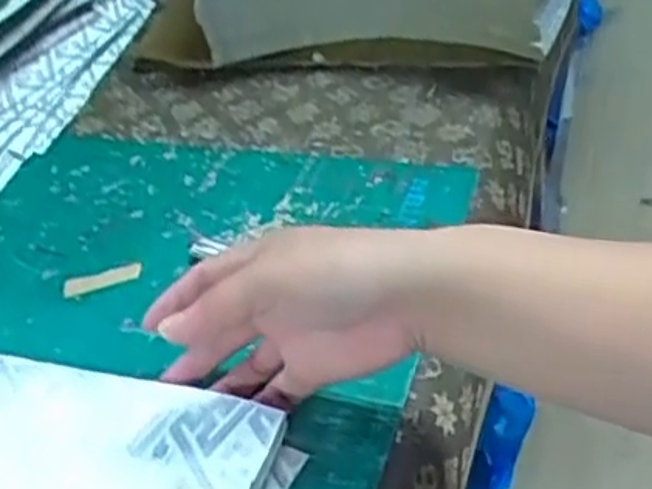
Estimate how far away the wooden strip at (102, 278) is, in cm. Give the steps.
Opposite edges: (62, 291), (141, 271)
Actual size ~ 4.8 cm
Apparent size = sqrt((141 - 62)**2 + (291 - 271)**2) = 81 px
Focal length ~ 900 px
Distance from the camera = focal length * actual size / apparent size = 900 * 4.8 / 81 = 53.3 cm
